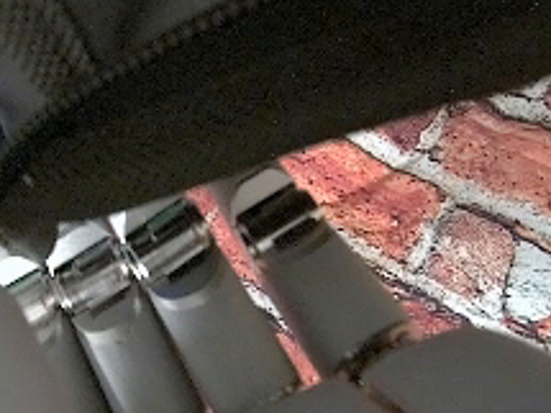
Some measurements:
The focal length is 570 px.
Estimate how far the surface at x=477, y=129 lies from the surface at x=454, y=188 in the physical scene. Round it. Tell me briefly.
Looks like 4 centimetres.
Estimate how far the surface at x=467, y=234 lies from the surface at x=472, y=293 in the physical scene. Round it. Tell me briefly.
Looks like 4 centimetres.
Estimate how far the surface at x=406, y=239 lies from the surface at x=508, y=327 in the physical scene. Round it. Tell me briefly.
Looks like 8 centimetres.
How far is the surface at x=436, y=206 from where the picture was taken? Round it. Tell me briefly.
Approximately 47 centimetres.
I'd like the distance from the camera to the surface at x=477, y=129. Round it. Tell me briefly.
48 centimetres or so.
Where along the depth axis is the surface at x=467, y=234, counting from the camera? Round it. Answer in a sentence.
Its depth is about 46 centimetres.
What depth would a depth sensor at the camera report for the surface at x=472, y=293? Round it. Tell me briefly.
Looks like 45 centimetres.
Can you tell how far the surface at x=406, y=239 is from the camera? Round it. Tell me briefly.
46 centimetres from the camera.
